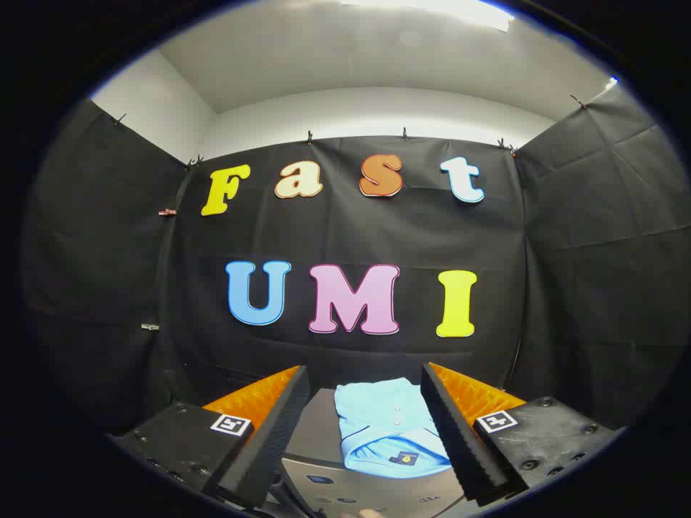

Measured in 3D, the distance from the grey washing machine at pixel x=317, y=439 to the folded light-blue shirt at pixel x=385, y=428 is 12.9 cm.
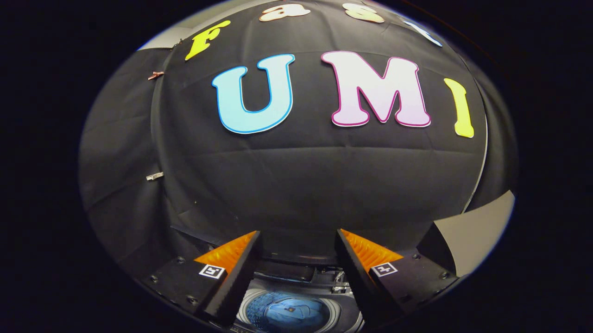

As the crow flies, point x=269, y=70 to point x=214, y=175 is 49.9 cm.
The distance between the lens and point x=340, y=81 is 37.2 cm.
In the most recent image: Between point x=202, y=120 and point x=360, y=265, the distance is 66.5 cm.
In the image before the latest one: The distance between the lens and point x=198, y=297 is 98.6 cm.
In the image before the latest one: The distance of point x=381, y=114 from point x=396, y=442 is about 174.7 cm.
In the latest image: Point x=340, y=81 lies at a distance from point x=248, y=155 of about 41.1 cm.
